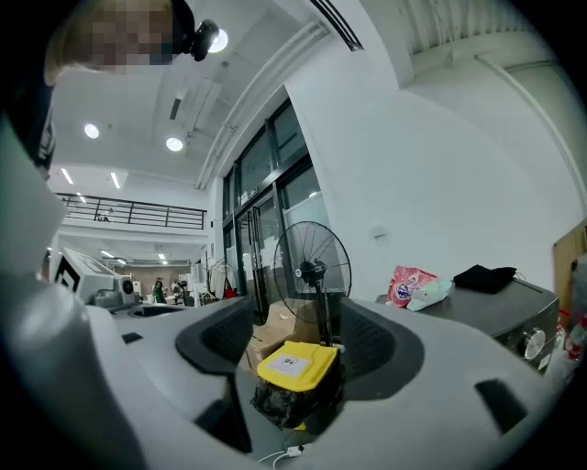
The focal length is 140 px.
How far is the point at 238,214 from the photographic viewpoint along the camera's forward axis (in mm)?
3236

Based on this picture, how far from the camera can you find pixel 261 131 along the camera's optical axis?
313.2 centimetres

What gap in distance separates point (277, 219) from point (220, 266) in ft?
6.04

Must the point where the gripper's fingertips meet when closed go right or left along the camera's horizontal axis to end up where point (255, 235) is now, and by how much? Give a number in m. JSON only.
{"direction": "left", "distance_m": 0.766}

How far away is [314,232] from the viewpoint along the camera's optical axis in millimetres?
1205

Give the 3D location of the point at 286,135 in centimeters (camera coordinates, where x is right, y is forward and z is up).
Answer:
(-15.9, 247.7, 193.9)

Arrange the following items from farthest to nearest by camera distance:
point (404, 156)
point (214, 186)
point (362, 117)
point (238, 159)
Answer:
point (214, 186) → point (238, 159) → point (362, 117) → point (404, 156)

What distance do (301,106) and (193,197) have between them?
501.5 cm

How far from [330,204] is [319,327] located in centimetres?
134.9

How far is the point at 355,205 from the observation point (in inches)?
43.27

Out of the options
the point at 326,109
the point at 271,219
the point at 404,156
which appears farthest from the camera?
the point at 271,219

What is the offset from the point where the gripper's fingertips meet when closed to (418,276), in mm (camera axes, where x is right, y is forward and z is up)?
(503, 323, -129)

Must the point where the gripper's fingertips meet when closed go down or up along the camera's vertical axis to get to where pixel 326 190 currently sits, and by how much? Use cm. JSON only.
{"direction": "up", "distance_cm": 45.0}

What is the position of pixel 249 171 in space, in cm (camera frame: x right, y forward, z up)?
(-118.9, 336.9, 157.3)

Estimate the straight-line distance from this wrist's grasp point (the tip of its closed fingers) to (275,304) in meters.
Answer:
1.65

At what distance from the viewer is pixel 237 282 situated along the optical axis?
3.10m

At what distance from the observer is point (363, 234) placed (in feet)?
3.42

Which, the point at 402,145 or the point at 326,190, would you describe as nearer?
the point at 402,145

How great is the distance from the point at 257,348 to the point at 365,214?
1.42 meters

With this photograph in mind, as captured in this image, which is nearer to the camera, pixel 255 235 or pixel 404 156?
pixel 404 156

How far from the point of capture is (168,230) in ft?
12.18

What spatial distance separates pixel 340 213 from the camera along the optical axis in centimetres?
119.1

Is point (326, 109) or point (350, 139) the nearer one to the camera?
point (350, 139)

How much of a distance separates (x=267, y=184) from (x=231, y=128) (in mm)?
2440

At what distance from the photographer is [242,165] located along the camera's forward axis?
375.7cm

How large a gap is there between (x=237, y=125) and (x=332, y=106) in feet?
10.17

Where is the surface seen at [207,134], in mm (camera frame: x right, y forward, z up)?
(-2696, 3379, 3012)
